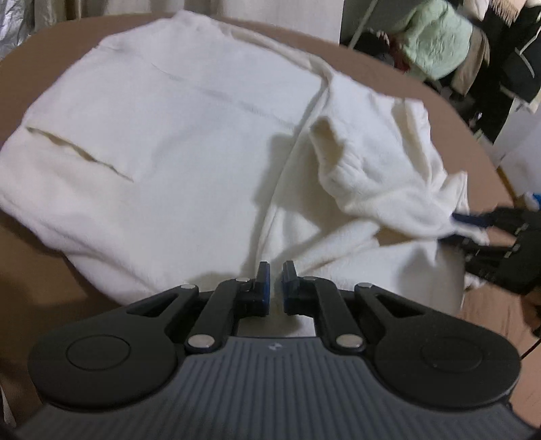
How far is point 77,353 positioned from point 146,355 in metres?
0.023

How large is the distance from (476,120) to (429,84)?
0.862 meters

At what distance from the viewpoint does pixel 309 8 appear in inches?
26.37

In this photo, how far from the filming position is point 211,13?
602 mm

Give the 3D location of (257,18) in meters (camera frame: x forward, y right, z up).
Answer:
(0.652, -0.057, 0.676)

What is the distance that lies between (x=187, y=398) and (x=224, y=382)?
0.034 ft

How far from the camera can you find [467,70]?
3.134ft

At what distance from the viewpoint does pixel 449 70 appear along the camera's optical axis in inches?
38.86

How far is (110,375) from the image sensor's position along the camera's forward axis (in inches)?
1.78

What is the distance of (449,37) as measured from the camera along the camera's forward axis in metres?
0.816

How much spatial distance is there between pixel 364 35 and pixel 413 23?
295 millimetres

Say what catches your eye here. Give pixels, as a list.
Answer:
- brown table (20,244)
- white fleece garment (176,135)

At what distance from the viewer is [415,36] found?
89.8cm

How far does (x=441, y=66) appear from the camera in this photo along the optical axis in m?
0.984

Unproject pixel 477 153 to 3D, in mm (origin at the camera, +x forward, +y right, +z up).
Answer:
(578, 633, 203)
